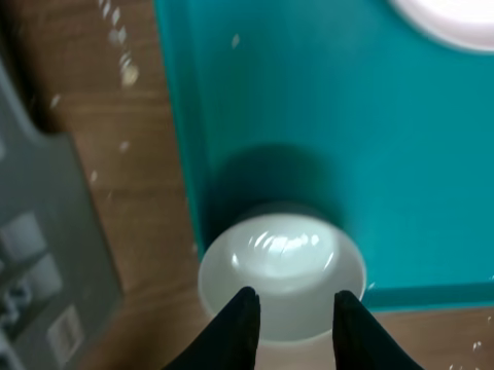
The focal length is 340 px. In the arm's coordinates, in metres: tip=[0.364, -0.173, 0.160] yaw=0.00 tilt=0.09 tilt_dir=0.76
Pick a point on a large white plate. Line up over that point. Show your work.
Large white plate: pixel (492, 26)
Spot straight below the gripper: (282, 146)
Error right in the picture: about 0.131 m
Error up in the picture: about 0.082 m
Picture right, in the arm's axes = (cos(yaw), sin(yaw)) = (cos(0.00), sin(0.00)) = (1.000, 0.000)
Picture up, in the arm's axes = (-sin(yaw), cos(yaw)) = (0.000, 1.000)
Move = error right * picture right + error up * picture up = 0.131 * (1.000, 0.000) + 0.082 * (0.000, 1.000) = (0.131, 0.082) m
Goal = tip + move = (0.364, -0.173) + (0.131, 0.082) = (0.495, -0.091) m
Distance to move = sqrt(0.131^2 + 0.082^2) = 0.155 m
Already lined up (within 0.02 m)? 0.155 >= 0.02, so no
